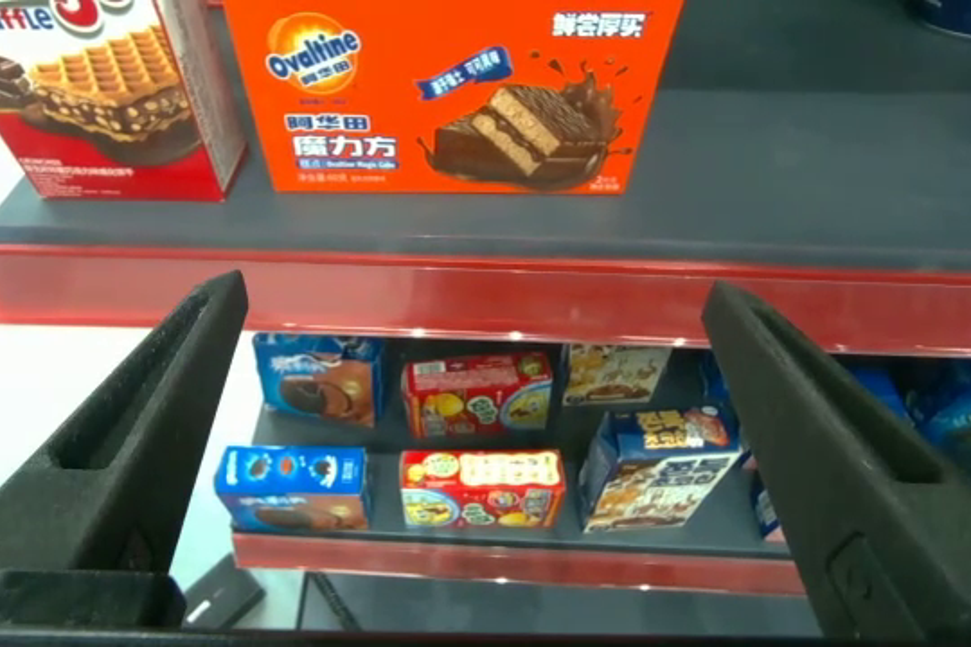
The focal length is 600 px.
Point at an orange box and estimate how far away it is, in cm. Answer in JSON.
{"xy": [446, 96], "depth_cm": 24.6}
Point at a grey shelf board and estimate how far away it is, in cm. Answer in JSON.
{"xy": [820, 160], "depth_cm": 30.9}
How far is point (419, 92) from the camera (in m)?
0.24
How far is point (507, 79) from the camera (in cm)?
23.9
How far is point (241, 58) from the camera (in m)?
0.24
